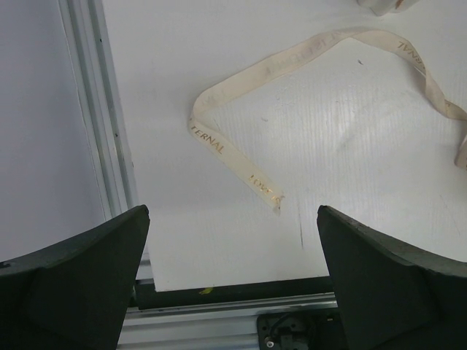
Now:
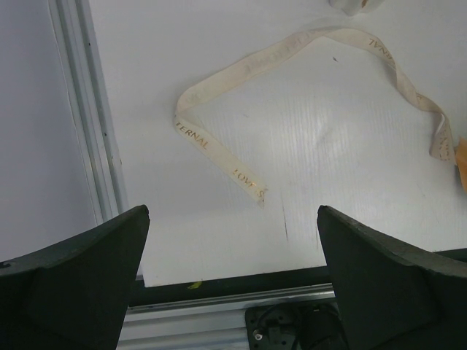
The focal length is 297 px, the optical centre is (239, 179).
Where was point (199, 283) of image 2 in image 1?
[210, 288]
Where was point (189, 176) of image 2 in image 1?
[203, 181]
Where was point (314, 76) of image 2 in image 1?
[337, 80]
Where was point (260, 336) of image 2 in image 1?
[272, 343]
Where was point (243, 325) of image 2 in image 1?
[254, 331]
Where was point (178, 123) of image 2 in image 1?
[193, 127]
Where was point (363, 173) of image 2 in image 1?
[383, 182]
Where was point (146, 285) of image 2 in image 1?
[157, 289]
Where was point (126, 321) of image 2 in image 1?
[135, 324]
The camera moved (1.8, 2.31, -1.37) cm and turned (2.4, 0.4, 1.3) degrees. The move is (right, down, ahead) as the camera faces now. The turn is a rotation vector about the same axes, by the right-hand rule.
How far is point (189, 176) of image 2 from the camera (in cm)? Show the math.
Same point in image 1: (203, 181)
Lens distortion: small
Without the rotation = (203, 181) rotated by (-2.4, -0.4, -1.3) degrees = (201, 194)
Disparity in y = 194 − 176 = 18 px
Pixels from centre = 194 − 179 = 15 px
Depth = (focal length × move down − pixels from centre × move ahead) / disparity = (297 × 2.31 − 15 × (-1.37)) / 18 = (686.07 − (-20.55)) / 18 = 706.62 / 18 = 39.3 cm
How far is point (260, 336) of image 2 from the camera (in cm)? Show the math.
Same point in image 1: (272, 343)
Lens distortion: small
Without the rotation = (272, 343) rotated by (-2.4, -0.4, -1.3) degrees = (275, 359)
Disparity in y = 359 − 336 = 23 px
Pixels from centre = 359 − 179 = 180 px
Depth = (focal length × move down − pixels from centre × move ahead) / disparity = (297 × 2.31 − 180 × (-1.37)) / 23 = (686.07 − (-246.6)) / 23 = 932.67 / 23 = 40.6 cm
